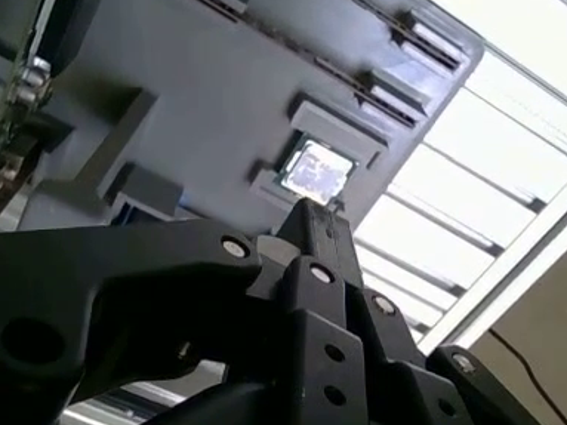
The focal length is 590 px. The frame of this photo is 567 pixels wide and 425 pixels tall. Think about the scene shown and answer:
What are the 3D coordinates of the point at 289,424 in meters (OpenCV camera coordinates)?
(0.001, 0.027, 0.072)

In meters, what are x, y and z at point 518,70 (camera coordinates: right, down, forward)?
(0.132, -0.079, 0.331)

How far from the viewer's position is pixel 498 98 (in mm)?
338

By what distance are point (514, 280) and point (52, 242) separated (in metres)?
0.369

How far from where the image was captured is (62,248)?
86 mm

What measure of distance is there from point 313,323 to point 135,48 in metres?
0.261

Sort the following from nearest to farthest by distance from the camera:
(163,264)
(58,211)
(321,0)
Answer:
(163,264)
(58,211)
(321,0)

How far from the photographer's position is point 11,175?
0.971 ft

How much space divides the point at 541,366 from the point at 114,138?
4.907 ft

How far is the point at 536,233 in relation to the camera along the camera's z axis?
0.380m

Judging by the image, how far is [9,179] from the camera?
0.968 feet

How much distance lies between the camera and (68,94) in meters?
0.332

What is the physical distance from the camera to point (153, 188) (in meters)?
0.341

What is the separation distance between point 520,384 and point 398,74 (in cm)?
142.3

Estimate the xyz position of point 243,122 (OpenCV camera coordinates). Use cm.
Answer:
(-2.3, -5.1, 33.9)

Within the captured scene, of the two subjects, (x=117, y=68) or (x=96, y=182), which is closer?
(x=96, y=182)

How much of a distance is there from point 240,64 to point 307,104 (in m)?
0.042

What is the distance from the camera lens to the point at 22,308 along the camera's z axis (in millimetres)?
71

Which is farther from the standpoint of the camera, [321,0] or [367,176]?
[367,176]

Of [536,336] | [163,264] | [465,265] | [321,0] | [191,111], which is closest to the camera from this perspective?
[163,264]

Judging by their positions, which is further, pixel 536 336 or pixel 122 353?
pixel 536 336

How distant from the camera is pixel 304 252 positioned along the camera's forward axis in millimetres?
136

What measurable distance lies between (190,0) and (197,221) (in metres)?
0.209
